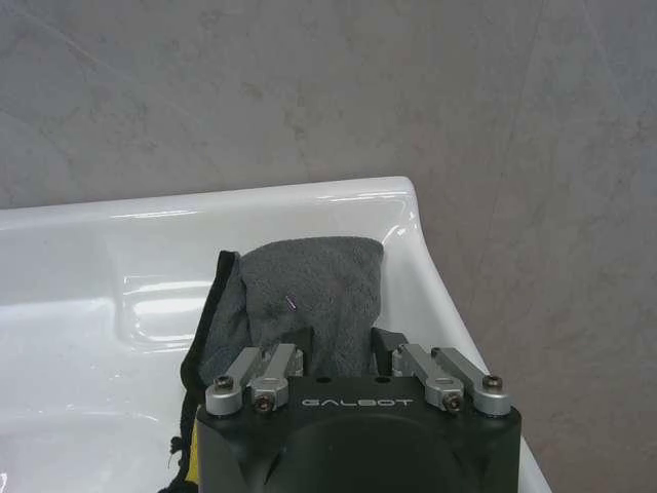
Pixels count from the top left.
**Question:** Give me the depth of the surface at <277, 200>. [mm] Leave out the unit.
**Answer:** 296

**Question:** how far the surface at <146, 213> from the surface at <277, 200>
[mm] Leave out the unit.
**Answer:** 95

**Question:** Work out how far the surface at <146, 213> is from the camera's viewpoint. [mm] Leave out the unit.
**Answer:** 291

